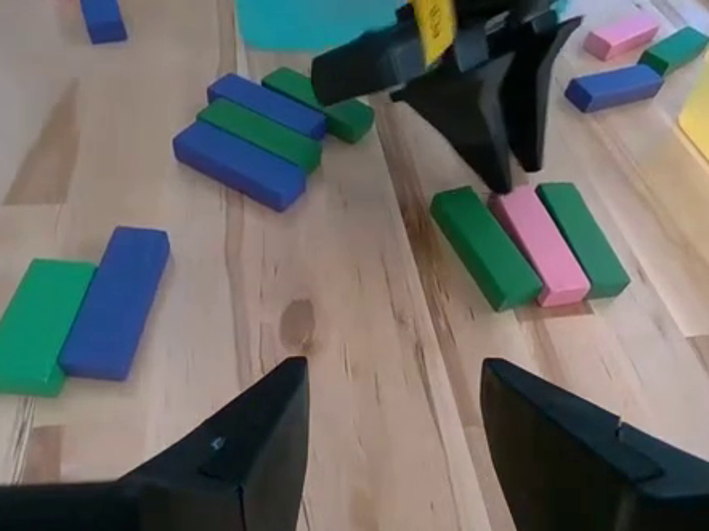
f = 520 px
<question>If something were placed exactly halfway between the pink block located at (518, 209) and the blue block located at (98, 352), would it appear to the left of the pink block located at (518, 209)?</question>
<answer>yes</answer>
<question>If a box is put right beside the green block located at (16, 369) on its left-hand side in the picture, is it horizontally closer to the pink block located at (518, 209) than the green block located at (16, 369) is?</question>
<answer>no</answer>
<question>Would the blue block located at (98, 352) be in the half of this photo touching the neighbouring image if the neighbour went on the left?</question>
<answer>yes</answer>
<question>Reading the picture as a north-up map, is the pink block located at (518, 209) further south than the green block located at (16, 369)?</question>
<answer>no</answer>
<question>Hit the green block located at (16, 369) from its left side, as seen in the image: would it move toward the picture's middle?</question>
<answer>yes</answer>
